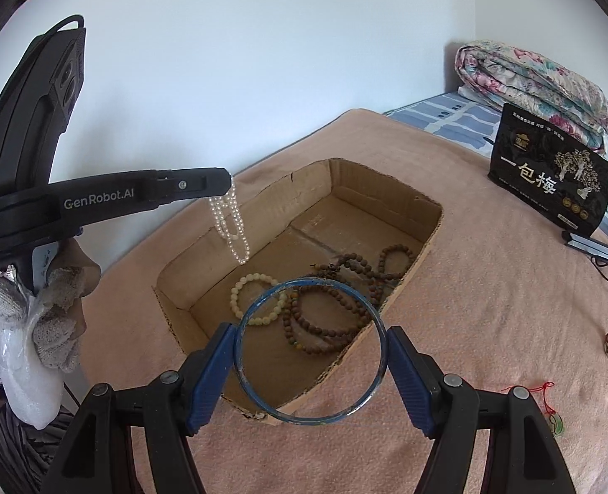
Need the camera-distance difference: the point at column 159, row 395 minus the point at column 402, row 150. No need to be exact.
-15 in

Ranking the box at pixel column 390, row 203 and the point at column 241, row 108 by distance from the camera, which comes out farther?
the point at column 241, row 108

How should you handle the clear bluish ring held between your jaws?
Grip it gently and avoid dropping it.

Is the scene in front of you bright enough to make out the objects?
Yes, it is well lit.

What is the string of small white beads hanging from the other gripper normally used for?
It is normally worn as jewellery.

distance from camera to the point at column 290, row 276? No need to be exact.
11 in

